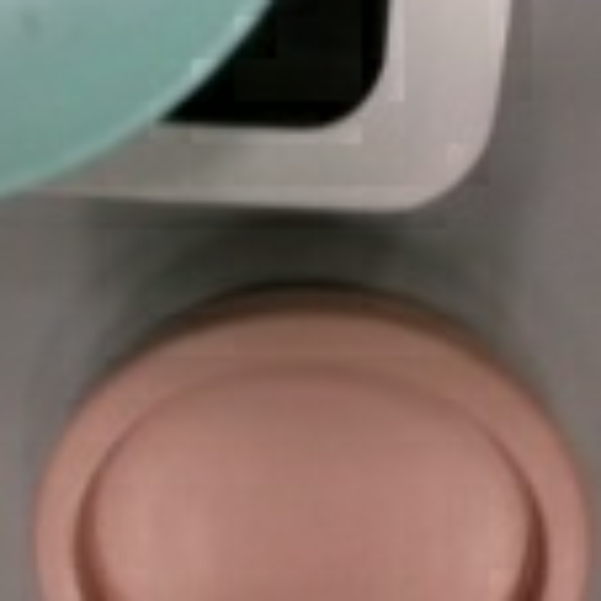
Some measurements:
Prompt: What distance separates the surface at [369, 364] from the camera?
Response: 17.5 centimetres

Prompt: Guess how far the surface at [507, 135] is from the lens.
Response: 17.5 centimetres

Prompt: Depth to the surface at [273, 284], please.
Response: 18.9 centimetres

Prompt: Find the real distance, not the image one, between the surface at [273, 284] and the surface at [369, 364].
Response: 3.1 centimetres

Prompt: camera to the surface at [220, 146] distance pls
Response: 14.6 centimetres

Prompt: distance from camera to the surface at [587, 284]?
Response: 18.5 centimetres

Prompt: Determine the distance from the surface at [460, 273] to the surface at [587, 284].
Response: 2.9 centimetres

